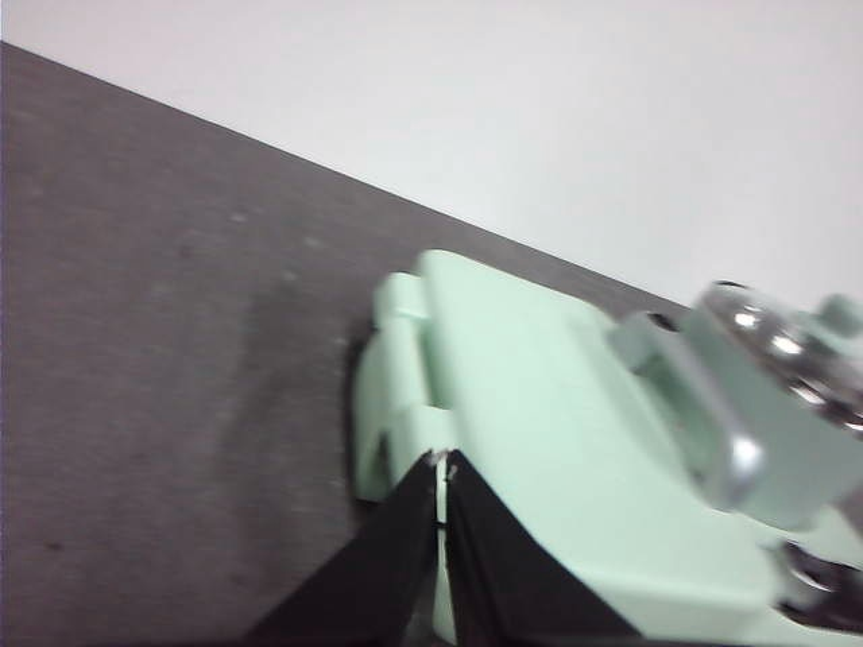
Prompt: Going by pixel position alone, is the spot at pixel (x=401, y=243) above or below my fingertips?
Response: above

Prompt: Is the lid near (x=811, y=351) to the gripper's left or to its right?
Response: right

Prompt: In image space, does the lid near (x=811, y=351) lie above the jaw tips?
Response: yes

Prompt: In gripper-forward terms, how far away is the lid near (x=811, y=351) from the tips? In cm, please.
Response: approx. 26.2 cm

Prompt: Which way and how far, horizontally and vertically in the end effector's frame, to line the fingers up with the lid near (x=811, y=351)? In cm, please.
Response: 23.8 cm right; 8.5 cm down

